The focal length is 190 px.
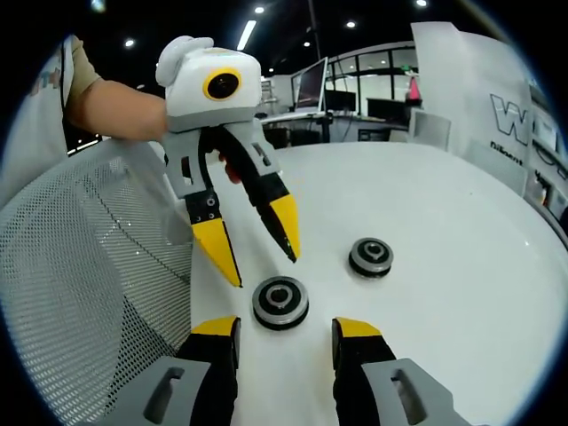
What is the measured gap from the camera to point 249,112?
0.130 m

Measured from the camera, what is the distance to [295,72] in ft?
12.098

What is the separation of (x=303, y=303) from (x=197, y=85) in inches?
6.62

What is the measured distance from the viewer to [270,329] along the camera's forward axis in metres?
0.125

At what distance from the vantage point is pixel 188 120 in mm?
108

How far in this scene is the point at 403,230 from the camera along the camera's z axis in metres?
0.207

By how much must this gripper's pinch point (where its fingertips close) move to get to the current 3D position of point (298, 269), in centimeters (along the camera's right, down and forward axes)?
(0.8, -2.1, 4.8)

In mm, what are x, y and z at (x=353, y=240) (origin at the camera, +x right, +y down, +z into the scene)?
(76, 16, 201)

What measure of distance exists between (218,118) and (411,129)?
6.196 feet

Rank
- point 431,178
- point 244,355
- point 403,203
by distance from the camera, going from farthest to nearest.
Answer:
point 431,178 → point 403,203 → point 244,355

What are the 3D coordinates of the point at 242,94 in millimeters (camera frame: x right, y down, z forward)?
(-32, -97, 111)

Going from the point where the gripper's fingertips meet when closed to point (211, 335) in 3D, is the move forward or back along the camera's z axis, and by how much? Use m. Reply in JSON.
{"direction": "back", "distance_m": 0.049}

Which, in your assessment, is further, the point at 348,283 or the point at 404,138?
the point at 404,138

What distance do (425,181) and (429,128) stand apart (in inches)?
57.12

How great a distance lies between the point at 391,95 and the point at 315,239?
148.94 inches

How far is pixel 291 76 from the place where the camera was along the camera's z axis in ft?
12.266

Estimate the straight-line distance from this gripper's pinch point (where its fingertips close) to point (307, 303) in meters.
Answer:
0.013

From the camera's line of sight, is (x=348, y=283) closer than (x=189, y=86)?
No

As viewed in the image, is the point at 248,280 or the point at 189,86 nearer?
the point at 189,86

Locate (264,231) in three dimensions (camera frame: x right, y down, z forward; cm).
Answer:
(-2.7, 0.7, 22.6)

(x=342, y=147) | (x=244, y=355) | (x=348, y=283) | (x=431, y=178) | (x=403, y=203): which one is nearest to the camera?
(x=244, y=355)

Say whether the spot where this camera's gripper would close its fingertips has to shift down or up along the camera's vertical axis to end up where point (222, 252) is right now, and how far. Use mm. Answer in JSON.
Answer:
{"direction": "up", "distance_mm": 45}

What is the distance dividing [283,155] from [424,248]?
1.462ft

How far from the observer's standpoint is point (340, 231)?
8.46 inches

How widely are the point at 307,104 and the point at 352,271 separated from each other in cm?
75.7

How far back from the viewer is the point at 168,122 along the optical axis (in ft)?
0.340

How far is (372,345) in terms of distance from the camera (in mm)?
66
